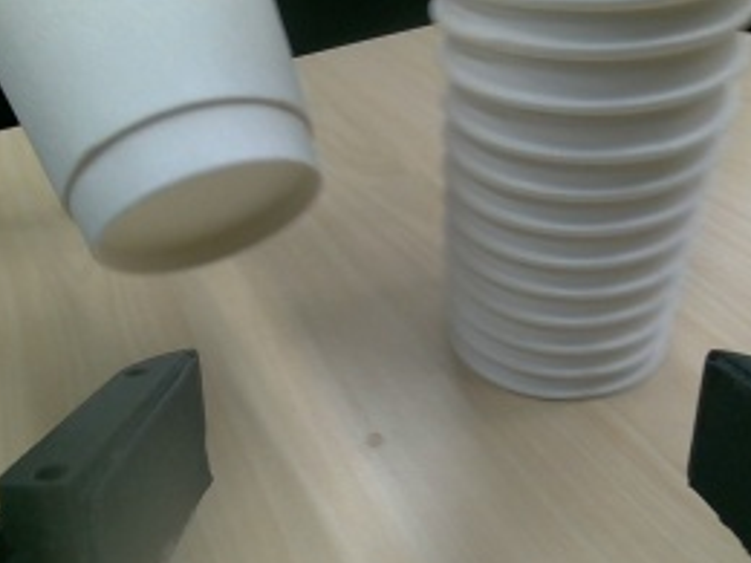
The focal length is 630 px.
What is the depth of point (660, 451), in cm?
21.1
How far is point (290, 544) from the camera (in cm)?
19.5
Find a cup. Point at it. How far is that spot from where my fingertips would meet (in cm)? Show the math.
Where the fingertips would meet: pixel (441, 379), depth ~ 11.2 cm
Cup: pixel (151, 85), depth ~ 12.7 cm
Ahead = object depth - fingertip depth = 12.7 - 11.2 = 1.5 cm
Right of the fingertips ~ -5.7 cm
Down from the fingertips ~ -5.9 cm
Straight-line distance = sqrt(ahead**2 + right**2 + down**2) = sqrt(1.5**2 + (-5.7)**2 + (-5.9)**2) = 8.3 cm
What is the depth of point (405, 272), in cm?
29.5
